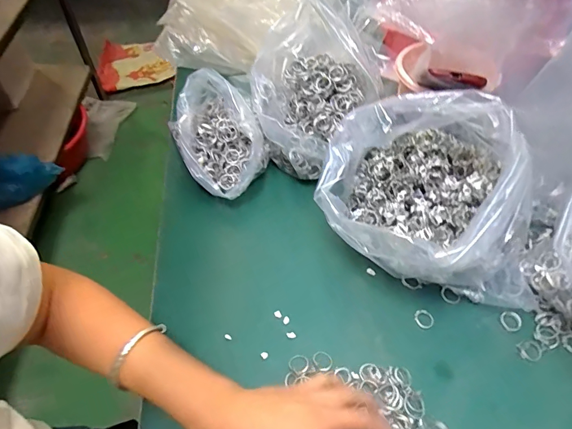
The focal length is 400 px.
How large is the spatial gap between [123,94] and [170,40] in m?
1.246

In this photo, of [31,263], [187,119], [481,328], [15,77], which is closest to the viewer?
[31,263]

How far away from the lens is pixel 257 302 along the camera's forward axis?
0.462 m

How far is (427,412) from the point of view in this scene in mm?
399

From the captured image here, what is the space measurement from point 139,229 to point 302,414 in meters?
1.282

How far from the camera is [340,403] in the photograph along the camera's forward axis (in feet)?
1.059

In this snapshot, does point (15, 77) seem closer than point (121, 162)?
Yes

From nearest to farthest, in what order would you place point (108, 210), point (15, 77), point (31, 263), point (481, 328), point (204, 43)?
point (31, 263), point (481, 328), point (204, 43), point (15, 77), point (108, 210)

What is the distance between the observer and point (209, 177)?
20.55 inches

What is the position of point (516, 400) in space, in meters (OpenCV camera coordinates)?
(0.230, 0.187, 0.413)

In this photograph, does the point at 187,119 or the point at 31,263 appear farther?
the point at 187,119

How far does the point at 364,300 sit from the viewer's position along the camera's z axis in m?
0.475

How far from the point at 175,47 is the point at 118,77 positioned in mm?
1369

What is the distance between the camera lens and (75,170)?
1521 mm

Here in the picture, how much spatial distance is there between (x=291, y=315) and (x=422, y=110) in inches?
10.31

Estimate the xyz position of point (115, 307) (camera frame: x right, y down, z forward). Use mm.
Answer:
(-156, 85, 352)

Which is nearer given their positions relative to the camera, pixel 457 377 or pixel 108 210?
pixel 457 377

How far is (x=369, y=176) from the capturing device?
497mm

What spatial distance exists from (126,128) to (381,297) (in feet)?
4.824

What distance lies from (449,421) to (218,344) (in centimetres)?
24.4

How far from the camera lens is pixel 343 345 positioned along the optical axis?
436 millimetres

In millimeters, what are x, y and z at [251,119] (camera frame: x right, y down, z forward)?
(-49, -132, 558)

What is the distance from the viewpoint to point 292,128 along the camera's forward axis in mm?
552
